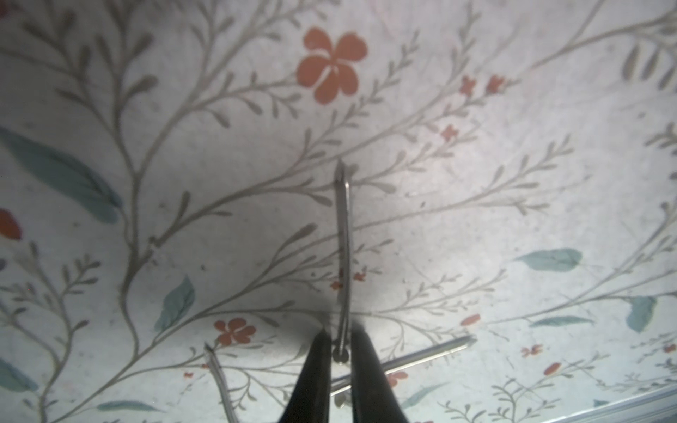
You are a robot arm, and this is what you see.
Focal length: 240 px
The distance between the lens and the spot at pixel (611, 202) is 2.8 in.
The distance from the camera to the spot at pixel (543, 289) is 3.5 in.
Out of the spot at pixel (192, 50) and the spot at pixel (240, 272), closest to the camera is the spot at pixel (192, 50).
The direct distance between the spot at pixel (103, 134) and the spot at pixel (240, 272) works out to 1.8 in.
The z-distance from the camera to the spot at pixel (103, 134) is 2.0 in.
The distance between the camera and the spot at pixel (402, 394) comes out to 4.7 in.
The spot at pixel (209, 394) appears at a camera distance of 4.2 in.
